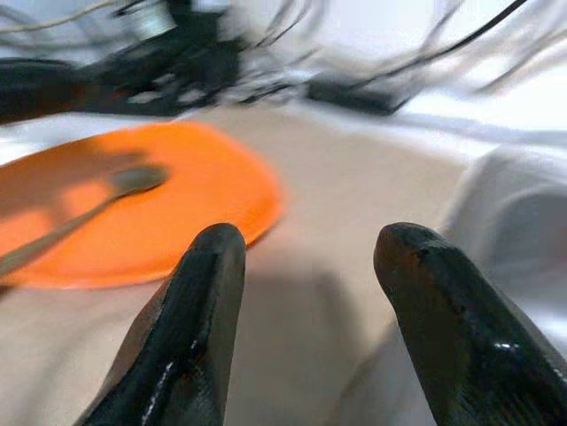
From where the picture was taken, pixel (260, 61) is about 60.5 centimetres away.
The spoon @ (134, 180) is at a depth of 29.1 centimetres.
The segment joining pixel (166, 162) and the spoon @ (134, 180) has a length of 4.2 centimetres.
